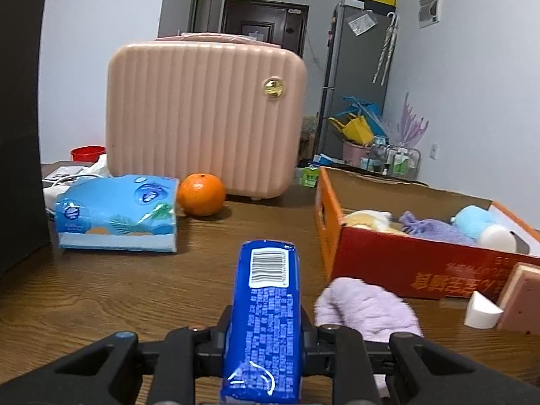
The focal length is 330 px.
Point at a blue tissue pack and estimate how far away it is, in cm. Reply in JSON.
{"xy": [262, 354], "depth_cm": 10.1}
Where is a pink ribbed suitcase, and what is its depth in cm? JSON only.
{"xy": [198, 102], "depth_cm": 44.6}
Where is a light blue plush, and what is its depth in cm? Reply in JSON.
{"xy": [473, 219], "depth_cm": 45.9}
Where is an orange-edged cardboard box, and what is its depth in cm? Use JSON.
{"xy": [409, 266], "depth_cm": 30.5}
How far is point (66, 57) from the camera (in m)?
2.266
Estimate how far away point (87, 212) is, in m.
0.308
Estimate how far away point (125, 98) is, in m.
0.440
